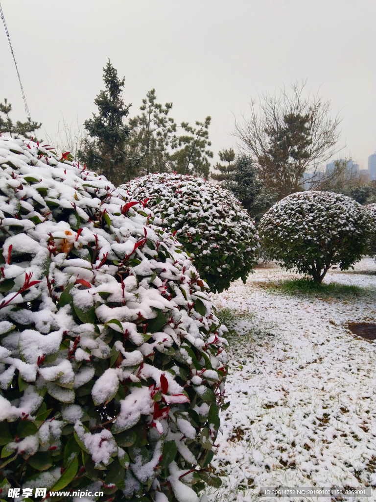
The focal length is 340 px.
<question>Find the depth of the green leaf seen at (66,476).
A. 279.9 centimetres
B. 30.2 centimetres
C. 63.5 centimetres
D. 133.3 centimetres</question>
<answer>C</answer>
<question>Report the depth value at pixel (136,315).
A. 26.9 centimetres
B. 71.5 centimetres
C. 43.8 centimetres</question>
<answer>B</answer>
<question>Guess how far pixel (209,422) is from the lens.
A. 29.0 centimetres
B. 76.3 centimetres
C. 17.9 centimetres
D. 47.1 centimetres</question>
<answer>B</answer>
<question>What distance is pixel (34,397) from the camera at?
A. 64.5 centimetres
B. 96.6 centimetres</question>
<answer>A</answer>
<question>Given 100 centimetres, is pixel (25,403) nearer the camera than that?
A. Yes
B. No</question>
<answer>A</answer>
